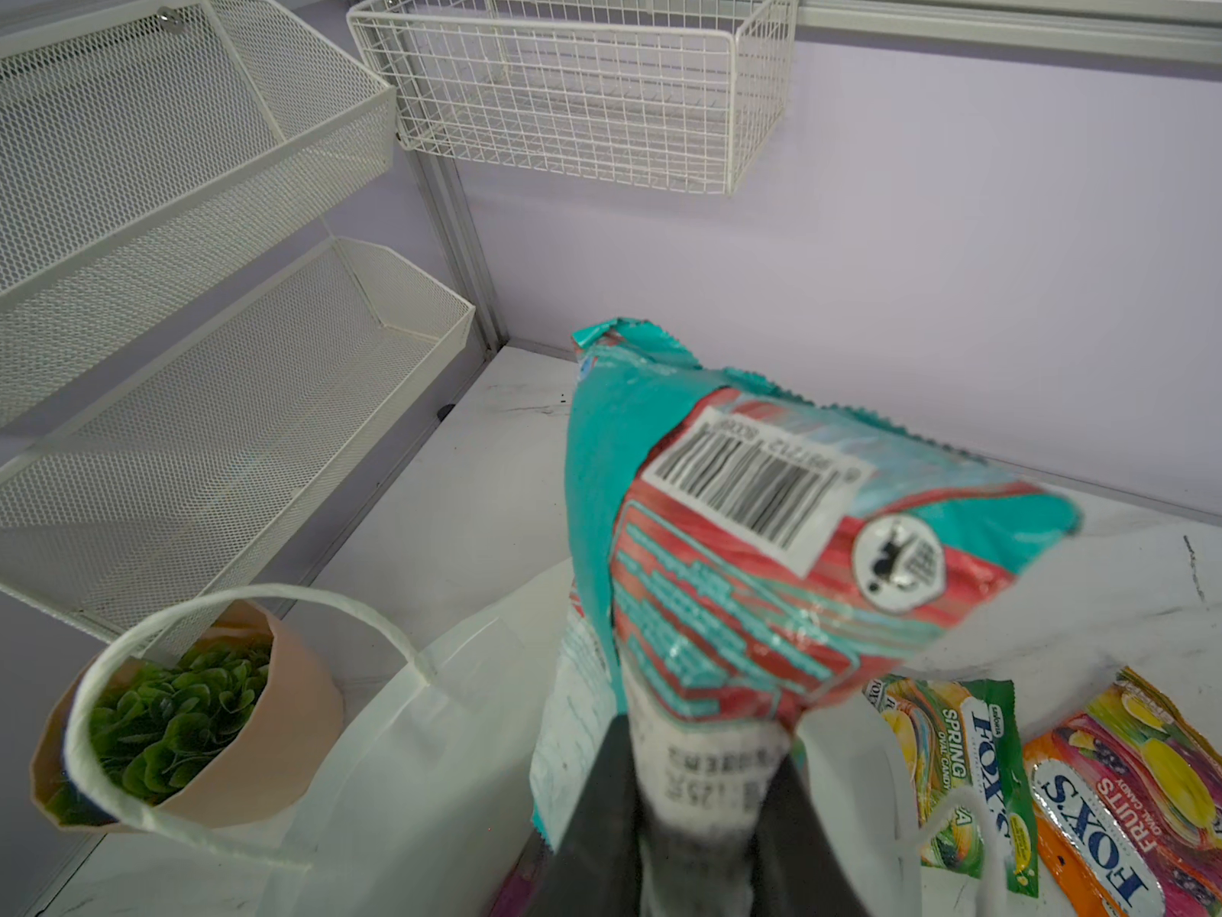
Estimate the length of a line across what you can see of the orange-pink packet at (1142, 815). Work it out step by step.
Actual size ≈ 15.6 cm
Opposite edges: (1058, 881), (1220, 756)
Size in pixels = √((1220 - 1058)² + (881 - 756)²) = 205 px
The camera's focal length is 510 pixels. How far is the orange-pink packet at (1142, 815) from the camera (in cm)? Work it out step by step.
Depth = focal length × actual size / size in pixels = 510 × 15.6 / 205 = 38.8 cm
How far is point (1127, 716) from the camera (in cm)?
40.6
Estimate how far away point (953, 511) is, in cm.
6.3
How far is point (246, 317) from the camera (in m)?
0.422
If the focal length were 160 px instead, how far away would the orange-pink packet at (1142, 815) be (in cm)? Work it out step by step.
Depth = focal length × actual size / size in pixels = 160 × 15.6 / 205 = 12.2 cm
